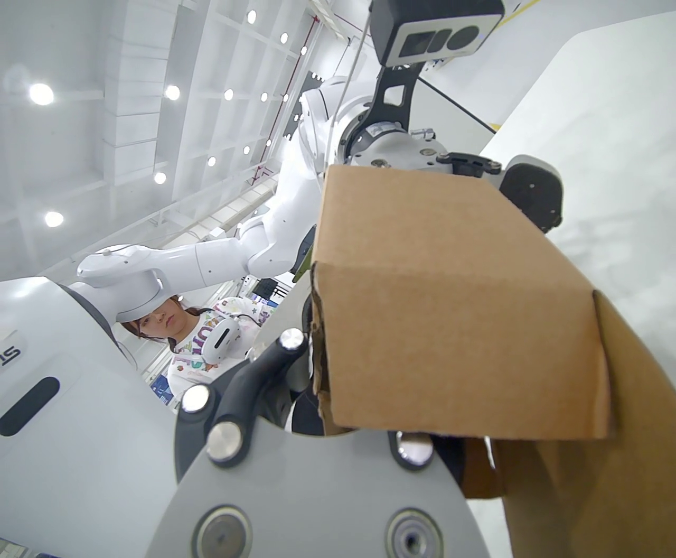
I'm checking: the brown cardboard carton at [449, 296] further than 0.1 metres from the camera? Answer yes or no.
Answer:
no
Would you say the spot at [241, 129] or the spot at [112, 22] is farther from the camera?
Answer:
The spot at [241, 129] is further away.
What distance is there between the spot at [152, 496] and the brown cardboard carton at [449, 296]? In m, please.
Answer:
Best guess: 0.46 metres.
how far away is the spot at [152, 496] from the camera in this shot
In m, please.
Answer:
That's 0.30 metres.
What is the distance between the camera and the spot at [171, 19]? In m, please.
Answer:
Roughly 3.26 metres from the viewpoint.
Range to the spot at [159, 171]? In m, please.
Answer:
The camera is 4.52 metres from the spot at [159, 171].
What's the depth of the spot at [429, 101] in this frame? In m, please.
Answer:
1.11 metres, roughly.
